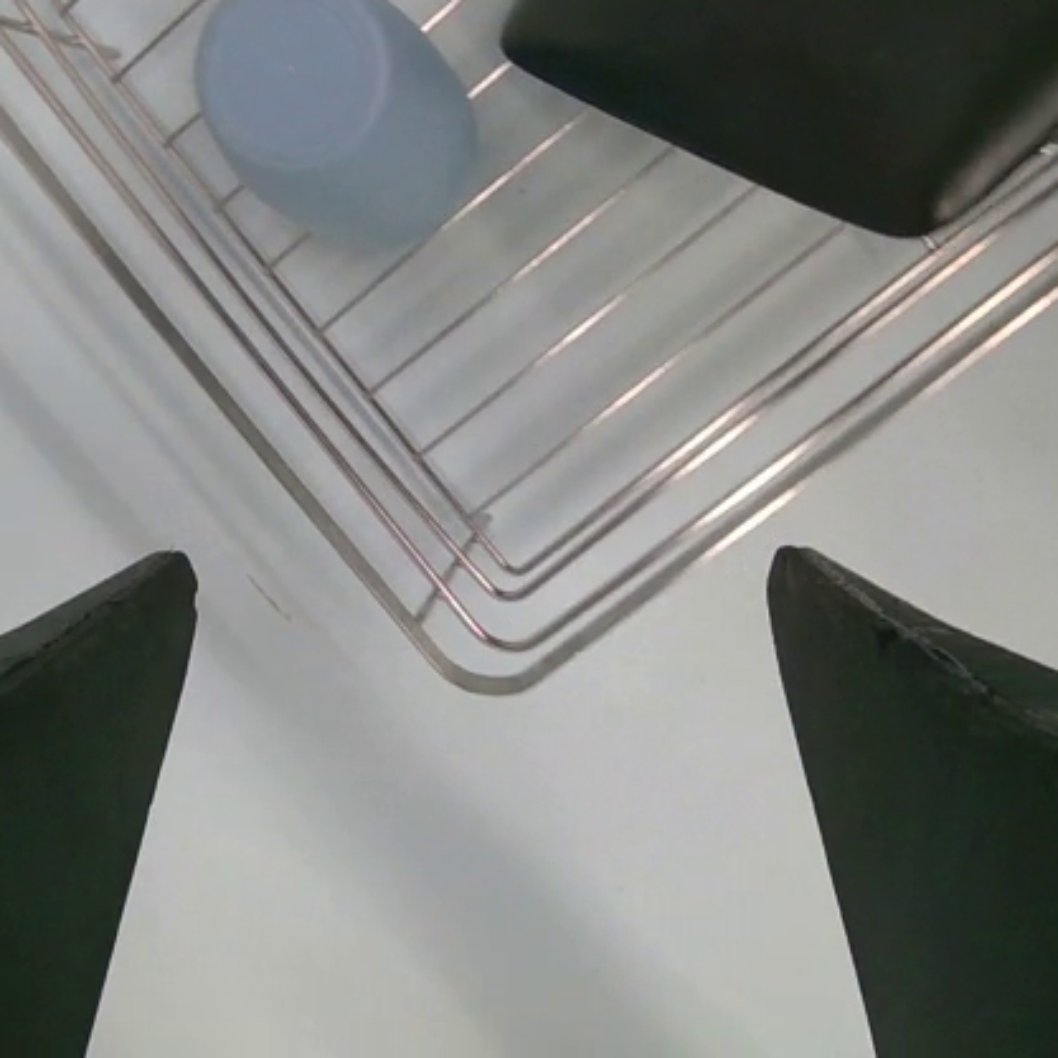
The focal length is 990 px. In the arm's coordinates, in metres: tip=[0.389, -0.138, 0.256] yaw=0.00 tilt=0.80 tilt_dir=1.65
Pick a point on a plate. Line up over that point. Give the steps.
Plate: at (889, 69)
Going straight down, the gripper lands at: (522, 449)
Gap right in the image ≈ 0.086 m
Gap up in the image ≈ 0.094 m
Image right, in the arm's axes = (cos(yaw), sin(yaw)) = (cos(0.00), sin(0.00)) = (1.000, 0.000)
Image up, in the arm's axes = (-sin(yaw), cos(yaw)) = (0.000, 1.000)
Move = gap right × image right + gap up × image up = 0.086 × (1.000, 0.000) + 0.094 × (0.000, 1.000) = (0.086, 0.094) m
New position = tip + move = (0.389, -0.138) + (0.086, 0.094) = (0.475, -0.044) m
Length of the move = √(0.086² + 0.094²) = 0.127 m
Lined up before moving (within 0.02 m)? 0.127 ≥ 0.02, so no
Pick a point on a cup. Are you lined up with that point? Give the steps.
Cup: at (336, 107)
Going straight down, the gripper lands at: (522, 449)
Gap right in the image ≈ -0.046 m
Gap up in the image ≈ 0.103 m
Image right, in the arm's axes = (cos(yaw), sin(yaw)) = (cos(0.00), sin(0.00)) = (1.000, 0.000)
Image up, in the arm's axes = (-sin(yaw), cos(yaw)) = (0.000, 1.000)
Move = gap right × image right + gap up × image up = -0.046 × (1.000, 0.000) + 0.103 × (0.000, 1.000) = (-0.046, 0.103) m
New position = tip + move = (0.389, -0.138) + (-0.046, 0.103) = (0.343, -0.035) m
Length of the move = √((-0.046)² + 0.103²) = 0.113 m
Lined up (within 0.02 m)? 0.113 ≥ 0.02, so no
